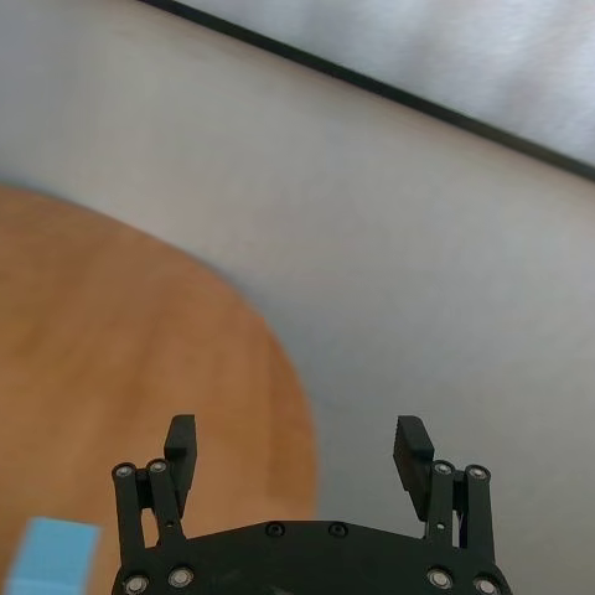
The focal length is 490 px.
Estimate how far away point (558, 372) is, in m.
0.53
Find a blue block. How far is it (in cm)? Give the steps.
Location: (53, 560)
Edge pixels: (17, 554), (89, 568)
Apparent span = √((89 − 17)² + (568 − 554)²) = 73 px
Real span ≈ 3.1 cm
Distance from the camera = focal length × real span ÷ apparent span = 490 × 3.1 ÷ 73 = 20.8 cm
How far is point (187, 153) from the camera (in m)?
0.54
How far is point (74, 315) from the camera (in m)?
0.41
